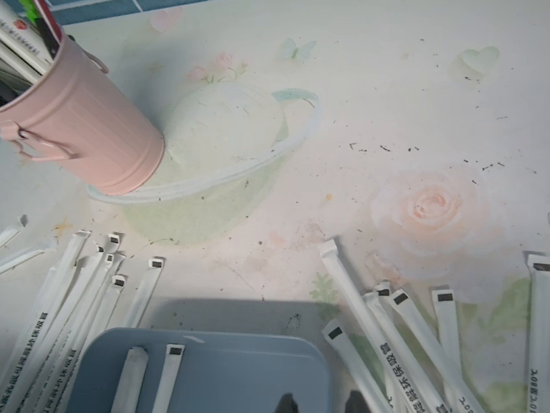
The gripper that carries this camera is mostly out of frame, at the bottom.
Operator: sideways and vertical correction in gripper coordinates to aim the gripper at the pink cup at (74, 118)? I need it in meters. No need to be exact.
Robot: The in-plane displacement from the gripper axis to the pink cup at (74, 118) amounts to 0.21m to the left and 0.06m up.
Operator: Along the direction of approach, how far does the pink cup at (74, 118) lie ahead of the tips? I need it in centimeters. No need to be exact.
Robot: 20cm.
